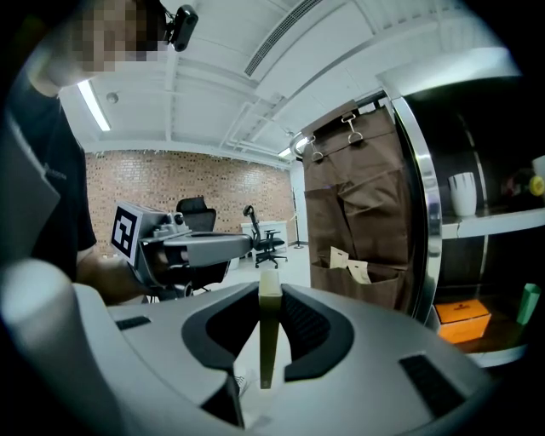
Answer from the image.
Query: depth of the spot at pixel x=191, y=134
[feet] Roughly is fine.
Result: It's 7 ft away.
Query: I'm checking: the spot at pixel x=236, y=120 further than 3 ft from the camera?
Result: yep
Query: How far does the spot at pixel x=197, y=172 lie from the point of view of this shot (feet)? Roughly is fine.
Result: About 8 ft.
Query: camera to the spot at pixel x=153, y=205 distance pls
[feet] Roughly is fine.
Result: That's 6 ft.
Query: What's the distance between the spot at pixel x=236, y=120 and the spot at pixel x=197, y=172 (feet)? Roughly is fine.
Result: That's roughly 5 ft.
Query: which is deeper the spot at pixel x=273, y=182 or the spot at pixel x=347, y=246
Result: Probably the spot at pixel x=273, y=182.
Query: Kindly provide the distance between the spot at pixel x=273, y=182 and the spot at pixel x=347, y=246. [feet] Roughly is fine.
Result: 12 ft or so.
